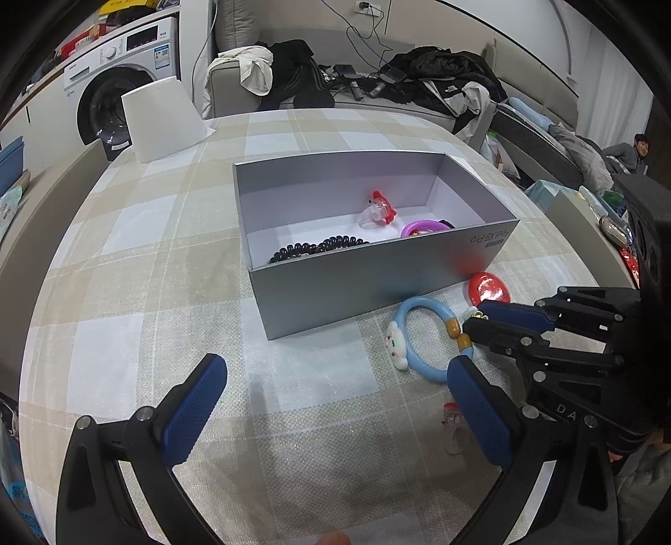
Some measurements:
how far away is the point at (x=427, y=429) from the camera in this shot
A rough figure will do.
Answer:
121 millimetres
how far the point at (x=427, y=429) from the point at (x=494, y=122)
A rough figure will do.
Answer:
2200 millimetres
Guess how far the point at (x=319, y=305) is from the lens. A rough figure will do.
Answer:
136 millimetres
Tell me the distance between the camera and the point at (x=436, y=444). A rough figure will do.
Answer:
116 millimetres
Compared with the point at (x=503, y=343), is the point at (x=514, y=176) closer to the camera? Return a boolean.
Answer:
false
